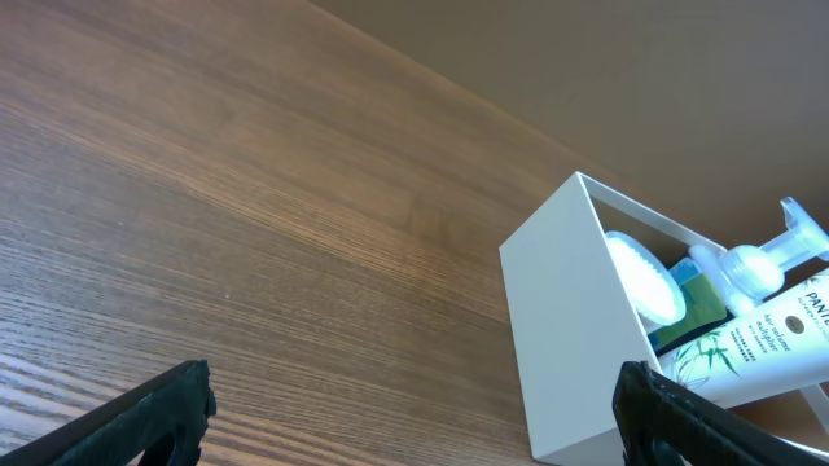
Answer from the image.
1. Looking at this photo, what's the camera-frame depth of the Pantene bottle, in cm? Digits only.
27.9
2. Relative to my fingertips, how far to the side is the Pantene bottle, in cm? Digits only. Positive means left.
-22.8
